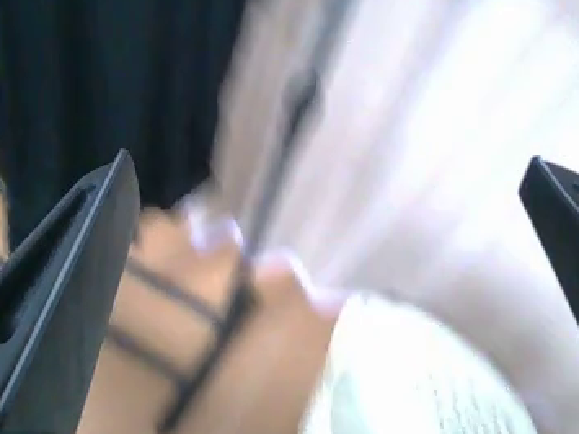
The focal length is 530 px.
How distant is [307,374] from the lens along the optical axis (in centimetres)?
120.9

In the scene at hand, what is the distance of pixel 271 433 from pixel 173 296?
37.0cm

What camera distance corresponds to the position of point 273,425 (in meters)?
1.126

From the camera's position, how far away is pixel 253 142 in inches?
46.33

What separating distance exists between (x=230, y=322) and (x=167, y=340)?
147mm

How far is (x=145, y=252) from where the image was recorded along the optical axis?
1256 millimetres

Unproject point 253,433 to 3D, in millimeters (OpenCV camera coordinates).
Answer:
(-76, 451, 1105)

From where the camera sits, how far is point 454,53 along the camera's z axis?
31.65 inches

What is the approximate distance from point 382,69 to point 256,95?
0.282m

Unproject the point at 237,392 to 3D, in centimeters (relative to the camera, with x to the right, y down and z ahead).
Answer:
(-11.4, 37.8, 114.0)

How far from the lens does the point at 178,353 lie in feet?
3.769

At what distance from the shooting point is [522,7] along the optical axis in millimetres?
710

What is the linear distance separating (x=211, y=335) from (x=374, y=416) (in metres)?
0.408

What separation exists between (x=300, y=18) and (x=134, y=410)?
81.6cm

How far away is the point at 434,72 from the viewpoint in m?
0.847

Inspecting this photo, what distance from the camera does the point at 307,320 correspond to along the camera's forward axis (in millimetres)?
1282

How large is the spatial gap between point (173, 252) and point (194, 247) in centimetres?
5.3

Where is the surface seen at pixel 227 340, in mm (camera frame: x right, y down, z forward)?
(-142, 278, 1196)
